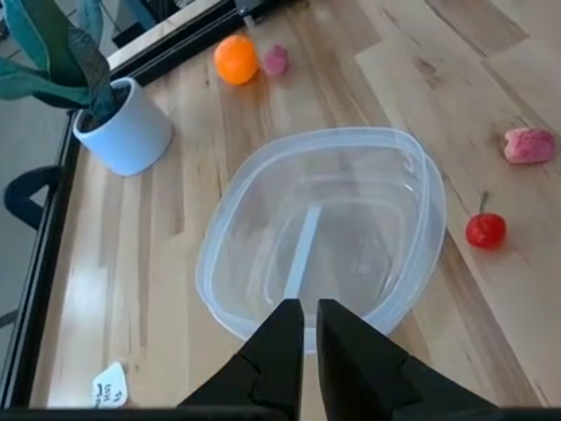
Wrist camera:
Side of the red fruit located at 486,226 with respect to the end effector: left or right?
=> right
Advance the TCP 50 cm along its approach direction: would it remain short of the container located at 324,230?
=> no
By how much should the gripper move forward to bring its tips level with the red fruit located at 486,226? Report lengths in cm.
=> 16.4
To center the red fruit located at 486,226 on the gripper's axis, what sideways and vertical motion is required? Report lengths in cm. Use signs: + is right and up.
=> [+12.1, -2.6]
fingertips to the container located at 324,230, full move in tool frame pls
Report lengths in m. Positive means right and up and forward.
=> [+0.027, -0.051, +0.233]
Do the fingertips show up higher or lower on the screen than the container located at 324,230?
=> lower
